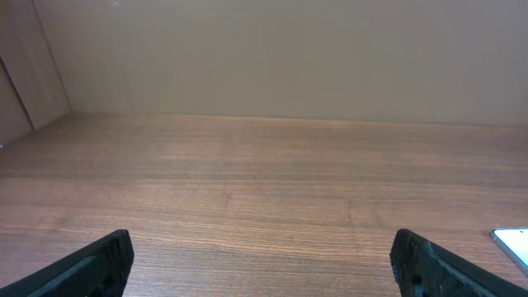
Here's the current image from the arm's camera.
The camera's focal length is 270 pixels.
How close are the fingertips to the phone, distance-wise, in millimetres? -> 359
